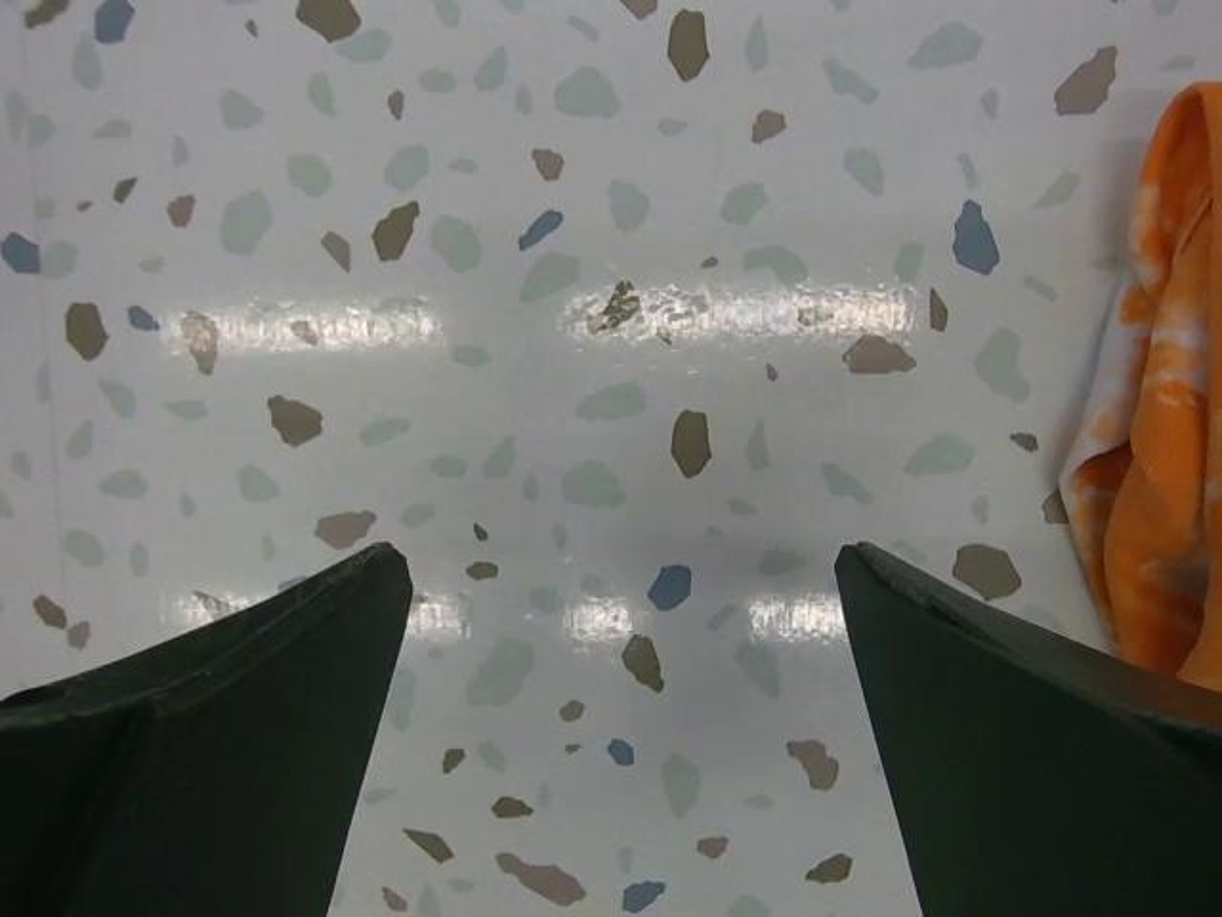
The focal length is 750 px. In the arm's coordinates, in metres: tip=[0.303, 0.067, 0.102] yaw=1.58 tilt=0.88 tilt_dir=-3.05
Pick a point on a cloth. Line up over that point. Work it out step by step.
Cloth: at (1142, 469)
Spot straight below the gripper: (651, 526)
Error right in the image ~ 0.130 m
Error up in the image ~ 0.018 m
Image right, in the arm's axes = (cos(yaw), sin(yaw)) = (cos(1.58), sin(1.58)) = (-0.009, 1.000)
Image up, in the arm's axes = (-sin(yaw), cos(yaw)) = (-1.000, -0.009)
Move = error right * image right + error up * image up = 0.130 * (-0.009, 1.000) + 0.018 * (-1.000, -0.009) = (-0.019, 0.130) m
New position = tip + move = (0.303, 0.067) + (-0.019, 0.130) = (0.284, 0.197) m
Distance to move = sqrt((-0.019)**2 + 0.130**2) = 0.131 m
Lined up already (within 0.02 m)? 0.131 >= 0.02, so no
